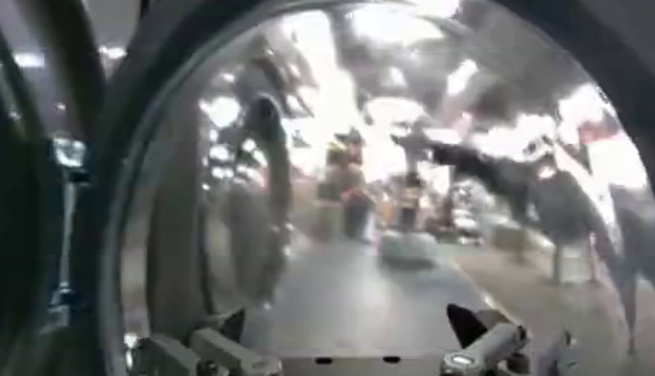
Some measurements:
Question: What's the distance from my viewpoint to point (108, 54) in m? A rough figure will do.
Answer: Approx. 0.44 m.

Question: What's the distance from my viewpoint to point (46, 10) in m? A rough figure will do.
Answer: Approx. 0.38 m.

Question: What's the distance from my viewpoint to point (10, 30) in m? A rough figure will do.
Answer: Approx. 0.35 m.

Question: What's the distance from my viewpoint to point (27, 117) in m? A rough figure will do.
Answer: Approx. 0.37 m.

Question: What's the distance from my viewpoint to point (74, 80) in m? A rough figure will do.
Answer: Approx. 0.41 m.

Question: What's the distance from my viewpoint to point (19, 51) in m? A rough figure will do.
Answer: Approx. 0.36 m.

